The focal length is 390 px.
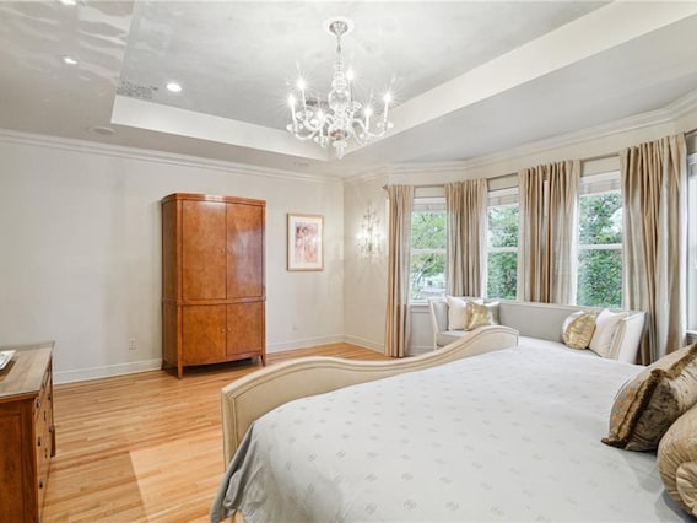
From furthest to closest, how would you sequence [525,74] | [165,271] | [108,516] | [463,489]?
[165,271] > [525,74] > [108,516] > [463,489]

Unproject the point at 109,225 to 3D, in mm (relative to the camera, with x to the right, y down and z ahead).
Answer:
(-2693, -407, 4261)

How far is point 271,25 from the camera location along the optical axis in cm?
252

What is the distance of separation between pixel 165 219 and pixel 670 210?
16.7 ft

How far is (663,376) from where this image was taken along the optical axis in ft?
4.05

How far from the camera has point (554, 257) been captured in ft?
14.1

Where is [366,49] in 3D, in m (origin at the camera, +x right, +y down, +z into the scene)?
(0.13, -1.56, 2.86)

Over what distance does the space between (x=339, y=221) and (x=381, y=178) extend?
1018 millimetres

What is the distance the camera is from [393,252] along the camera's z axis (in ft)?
17.5

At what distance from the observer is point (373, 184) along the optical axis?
18.7 ft

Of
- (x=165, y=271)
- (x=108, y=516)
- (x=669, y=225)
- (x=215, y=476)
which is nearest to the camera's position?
(x=108, y=516)

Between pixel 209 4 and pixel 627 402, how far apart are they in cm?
284

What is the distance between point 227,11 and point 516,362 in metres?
2.74

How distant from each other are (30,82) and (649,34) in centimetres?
406

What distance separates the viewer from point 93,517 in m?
1.95

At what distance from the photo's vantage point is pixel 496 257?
16.5 feet

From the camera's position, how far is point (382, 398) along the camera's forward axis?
5.31 ft

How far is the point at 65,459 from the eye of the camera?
2487mm

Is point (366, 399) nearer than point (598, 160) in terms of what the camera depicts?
Yes

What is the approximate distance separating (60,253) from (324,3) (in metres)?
3.68

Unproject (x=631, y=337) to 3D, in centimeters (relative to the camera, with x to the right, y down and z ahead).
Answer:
(244, 65, 343)

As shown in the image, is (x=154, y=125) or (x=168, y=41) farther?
(x=154, y=125)
